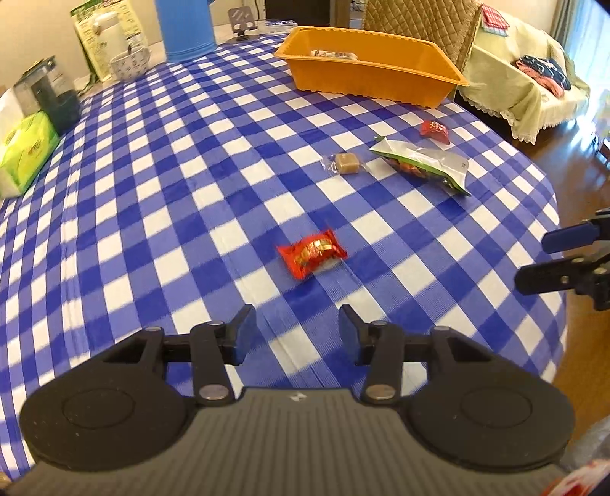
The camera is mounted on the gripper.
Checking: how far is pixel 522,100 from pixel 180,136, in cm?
About 192.8 cm apart.
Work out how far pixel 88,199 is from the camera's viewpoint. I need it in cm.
27.5 cm from the camera.
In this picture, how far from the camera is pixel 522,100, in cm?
Depth: 119.1 cm.
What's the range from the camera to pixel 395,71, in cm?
Roughly 31.4 cm from the viewpoint.
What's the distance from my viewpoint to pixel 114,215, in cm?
25.8 cm from the camera.
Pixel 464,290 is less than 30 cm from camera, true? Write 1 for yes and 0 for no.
1
